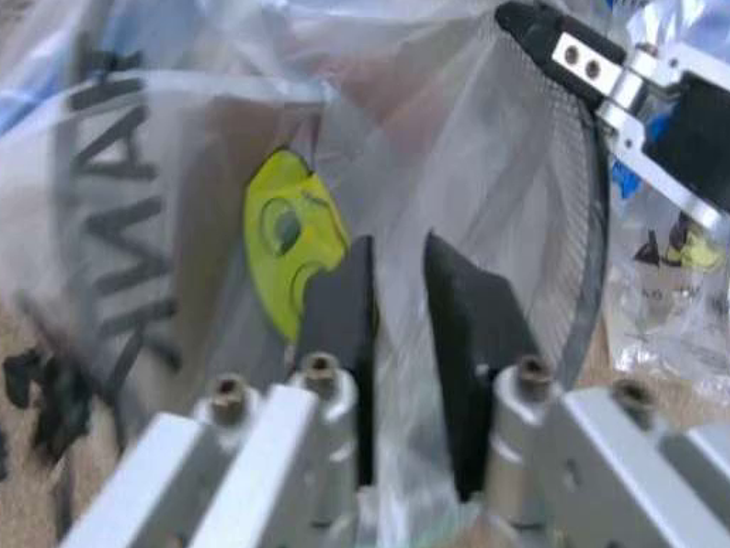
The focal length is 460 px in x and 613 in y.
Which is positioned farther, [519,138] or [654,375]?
[654,375]

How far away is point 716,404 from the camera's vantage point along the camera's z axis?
65.0 centimetres

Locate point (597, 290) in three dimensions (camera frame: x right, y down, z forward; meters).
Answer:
(0.099, 0.005, 0.195)

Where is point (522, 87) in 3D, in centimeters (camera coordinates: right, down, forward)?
(7.6, -6.7, 22.0)

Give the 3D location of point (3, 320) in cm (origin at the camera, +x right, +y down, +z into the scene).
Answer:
(-37.7, 3.7, 47.3)

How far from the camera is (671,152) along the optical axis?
0.550 ft

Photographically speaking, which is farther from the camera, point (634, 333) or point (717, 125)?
point (634, 333)

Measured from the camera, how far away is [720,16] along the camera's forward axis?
24.60 inches

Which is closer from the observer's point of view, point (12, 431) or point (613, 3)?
point (12, 431)

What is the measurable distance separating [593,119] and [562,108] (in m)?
0.015

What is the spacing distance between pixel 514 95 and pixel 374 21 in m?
0.072

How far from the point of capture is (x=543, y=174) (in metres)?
0.216

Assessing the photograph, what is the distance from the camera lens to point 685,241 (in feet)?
2.087

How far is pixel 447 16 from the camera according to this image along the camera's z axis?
0.219 metres

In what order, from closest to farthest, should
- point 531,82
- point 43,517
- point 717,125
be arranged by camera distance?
point 717,125, point 531,82, point 43,517

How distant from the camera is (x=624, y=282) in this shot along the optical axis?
0.638m

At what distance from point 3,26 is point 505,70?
340 millimetres

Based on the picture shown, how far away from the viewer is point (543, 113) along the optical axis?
8.52 inches

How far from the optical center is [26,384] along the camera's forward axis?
45.6 centimetres

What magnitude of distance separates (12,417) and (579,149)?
1.719 feet

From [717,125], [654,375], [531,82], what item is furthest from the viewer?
[654,375]

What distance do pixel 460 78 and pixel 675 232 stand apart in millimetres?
565

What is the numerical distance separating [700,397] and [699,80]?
617mm
